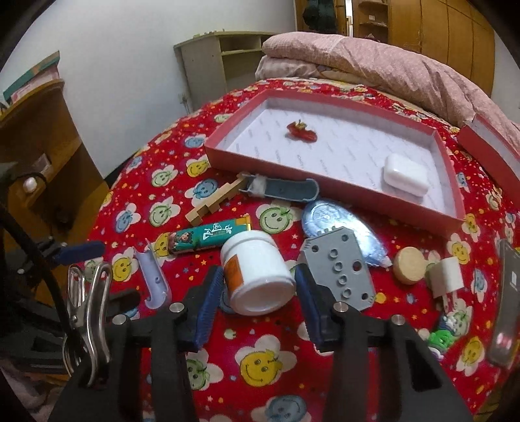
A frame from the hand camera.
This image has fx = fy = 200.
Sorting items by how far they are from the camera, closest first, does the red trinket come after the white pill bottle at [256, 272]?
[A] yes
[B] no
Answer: A
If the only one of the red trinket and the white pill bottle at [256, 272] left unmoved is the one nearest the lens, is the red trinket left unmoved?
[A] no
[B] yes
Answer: A
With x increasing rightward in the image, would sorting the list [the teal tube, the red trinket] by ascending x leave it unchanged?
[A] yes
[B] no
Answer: A
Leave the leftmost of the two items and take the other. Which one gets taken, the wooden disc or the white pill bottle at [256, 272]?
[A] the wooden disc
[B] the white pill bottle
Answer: A
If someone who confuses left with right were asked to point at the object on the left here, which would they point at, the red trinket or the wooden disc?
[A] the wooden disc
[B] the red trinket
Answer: A
